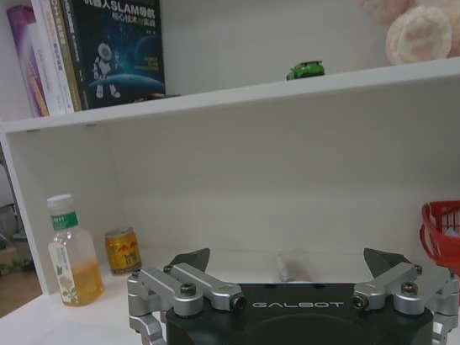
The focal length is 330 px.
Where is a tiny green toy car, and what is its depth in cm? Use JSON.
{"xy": [307, 69], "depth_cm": 42.1}
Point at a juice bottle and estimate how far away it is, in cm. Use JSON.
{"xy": [71, 250], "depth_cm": 58.4}
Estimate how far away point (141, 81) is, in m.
0.679
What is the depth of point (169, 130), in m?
0.755
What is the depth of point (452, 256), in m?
0.461
